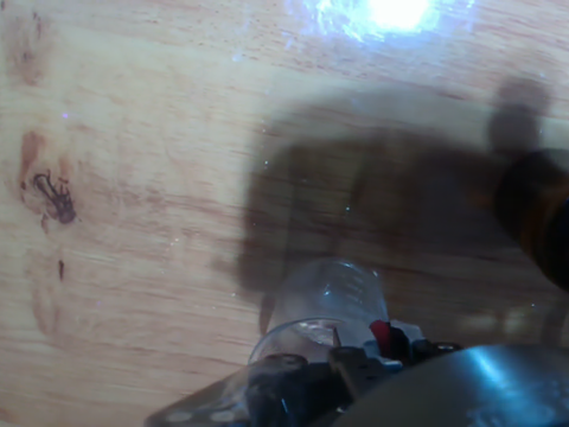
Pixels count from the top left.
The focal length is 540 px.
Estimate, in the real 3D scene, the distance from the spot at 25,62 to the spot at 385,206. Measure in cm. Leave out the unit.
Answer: 22.1
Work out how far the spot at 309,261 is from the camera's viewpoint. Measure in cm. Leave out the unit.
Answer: 32.1
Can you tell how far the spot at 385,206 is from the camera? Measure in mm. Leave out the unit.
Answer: 307
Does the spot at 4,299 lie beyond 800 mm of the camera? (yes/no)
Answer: no
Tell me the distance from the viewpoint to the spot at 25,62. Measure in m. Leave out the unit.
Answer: 0.306
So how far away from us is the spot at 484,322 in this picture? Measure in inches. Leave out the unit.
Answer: 12.6
